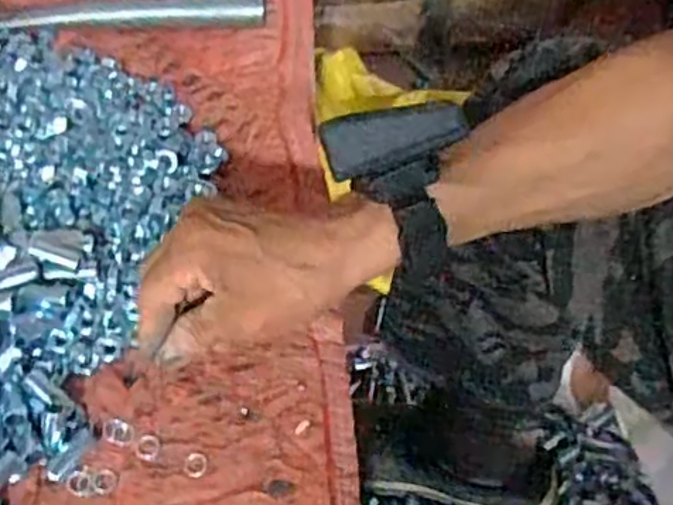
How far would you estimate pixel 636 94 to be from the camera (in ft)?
1.39

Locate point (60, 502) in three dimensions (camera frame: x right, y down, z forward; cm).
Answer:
(-15.5, 14.1, 44.4)

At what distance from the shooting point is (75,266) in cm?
49.1

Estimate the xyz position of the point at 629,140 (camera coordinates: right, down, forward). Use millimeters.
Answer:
(144, -54, 433)

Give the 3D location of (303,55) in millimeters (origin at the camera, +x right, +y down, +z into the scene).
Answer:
(-27, -147, 643)

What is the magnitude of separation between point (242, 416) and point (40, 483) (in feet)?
0.40

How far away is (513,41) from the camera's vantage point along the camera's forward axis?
1304 mm

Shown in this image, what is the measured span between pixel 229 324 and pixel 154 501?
110 mm

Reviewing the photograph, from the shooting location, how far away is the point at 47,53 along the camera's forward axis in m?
0.62

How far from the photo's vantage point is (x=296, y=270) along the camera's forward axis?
1.362 feet

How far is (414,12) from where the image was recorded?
1283 millimetres

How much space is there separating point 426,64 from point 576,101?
91.1cm

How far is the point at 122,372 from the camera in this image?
1.612 ft

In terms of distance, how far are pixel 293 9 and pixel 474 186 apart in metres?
0.30

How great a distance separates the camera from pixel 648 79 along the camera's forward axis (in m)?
0.42

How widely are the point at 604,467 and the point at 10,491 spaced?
0.66m

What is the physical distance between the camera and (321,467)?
0.47m
